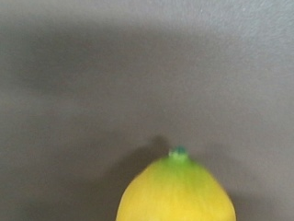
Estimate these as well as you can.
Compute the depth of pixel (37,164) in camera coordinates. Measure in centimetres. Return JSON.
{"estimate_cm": 18.9}
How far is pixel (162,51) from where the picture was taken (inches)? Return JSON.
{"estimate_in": 6.7}
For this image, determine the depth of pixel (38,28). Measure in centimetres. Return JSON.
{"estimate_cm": 17.3}
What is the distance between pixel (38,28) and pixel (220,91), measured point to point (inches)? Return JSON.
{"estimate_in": 3.5}
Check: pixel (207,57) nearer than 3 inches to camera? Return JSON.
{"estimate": false}
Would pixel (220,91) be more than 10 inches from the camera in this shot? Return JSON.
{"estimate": false}
